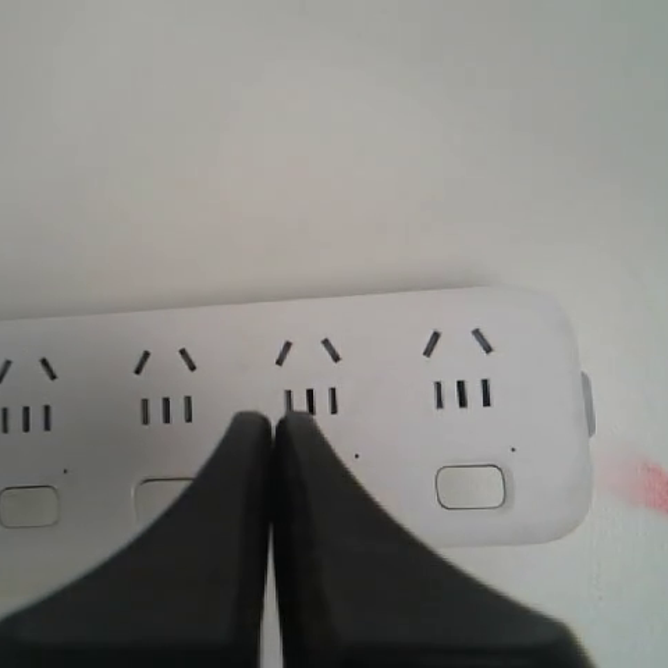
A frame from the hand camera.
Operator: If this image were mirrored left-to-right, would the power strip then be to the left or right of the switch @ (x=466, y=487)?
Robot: right
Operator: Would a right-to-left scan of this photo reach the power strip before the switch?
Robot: no
